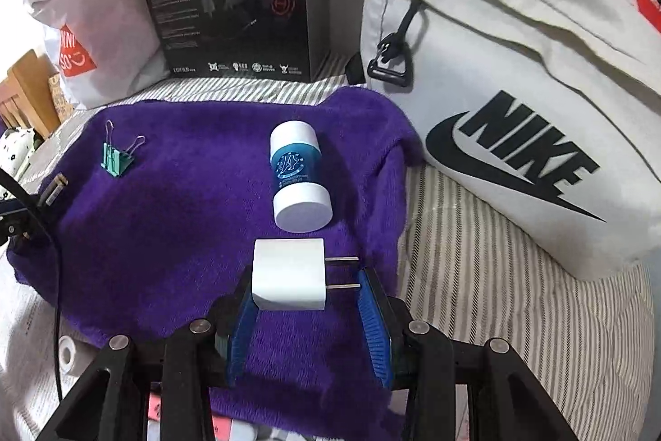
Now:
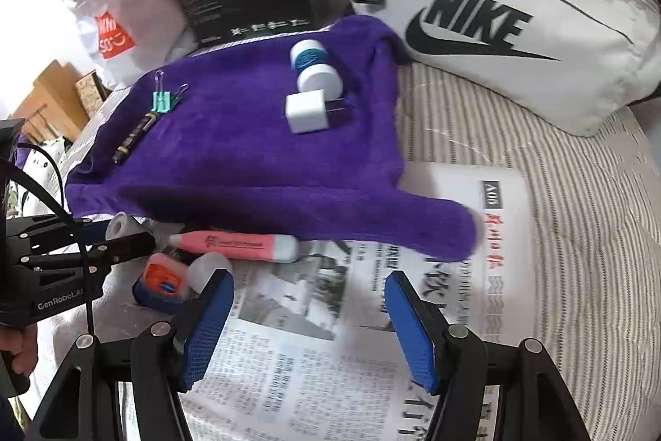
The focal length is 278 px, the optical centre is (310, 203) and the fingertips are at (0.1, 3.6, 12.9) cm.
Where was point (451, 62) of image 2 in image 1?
[477, 186]
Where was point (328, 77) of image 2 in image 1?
[314, 209]
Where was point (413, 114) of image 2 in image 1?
[416, 260]
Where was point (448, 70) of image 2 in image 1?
[468, 188]
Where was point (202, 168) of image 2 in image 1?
[149, 289]
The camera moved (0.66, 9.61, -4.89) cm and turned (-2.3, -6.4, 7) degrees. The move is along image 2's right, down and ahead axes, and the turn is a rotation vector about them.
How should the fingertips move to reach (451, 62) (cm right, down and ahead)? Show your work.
In image 1: (477, 186)
Lens distortion: too large to triangulate
Depth ~ 21.2 cm
Right of the camera ~ 13.2 cm
Down from the camera ~ -13.2 cm
From the fingertips = (right, down, depth) - fingertips = (13.2, -13.2, 21.2) - (0.1, 3.6, 12.9) = (13.1, -16.8, 8.3) cm
Between the fingers? no
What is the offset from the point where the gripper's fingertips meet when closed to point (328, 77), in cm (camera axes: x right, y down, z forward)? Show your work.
In image 1: (314, 209)
Lens distortion: too large to triangulate
Depth ~ 20.8 cm
Right of the camera ~ 1.5 cm
Down from the camera ~ -10.2 cm
From the fingertips = (right, down, depth) - fingertips = (1.5, -10.2, 20.8) - (0.1, 3.6, 12.9) = (1.4, -13.8, 7.9) cm
Between the fingers? no
